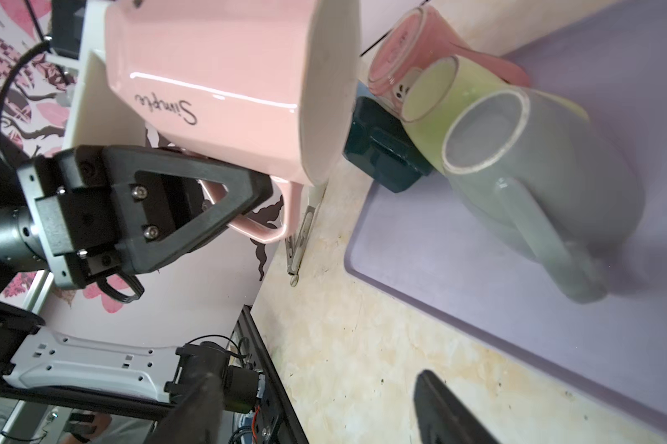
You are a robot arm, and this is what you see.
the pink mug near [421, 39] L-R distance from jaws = right 91 millimetres
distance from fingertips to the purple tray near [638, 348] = 181 millimetres
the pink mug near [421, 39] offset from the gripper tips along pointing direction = 237 millimetres
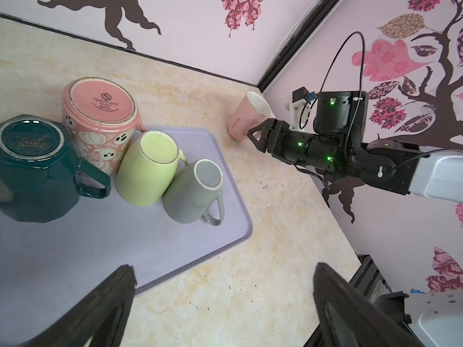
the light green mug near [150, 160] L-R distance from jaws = left 93 millimetres
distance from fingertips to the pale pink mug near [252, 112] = 433 millimetres
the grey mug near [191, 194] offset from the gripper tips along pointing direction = 183 millimetres
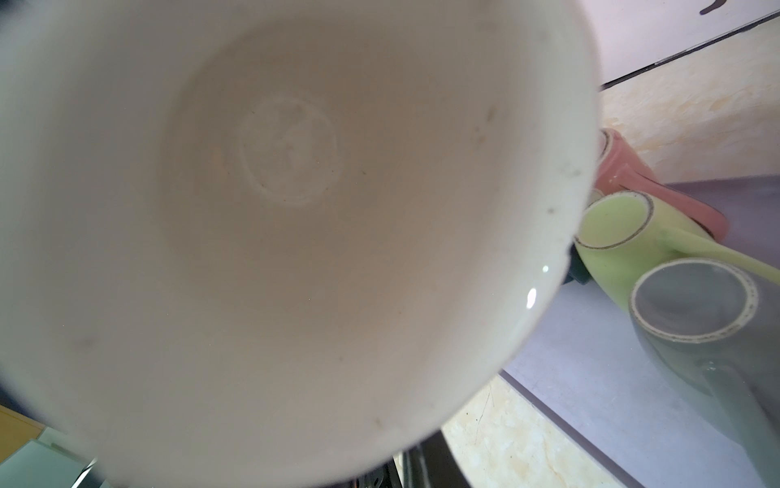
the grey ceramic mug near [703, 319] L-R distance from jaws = right 176 millimetres
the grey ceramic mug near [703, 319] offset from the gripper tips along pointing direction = 53 millimetres
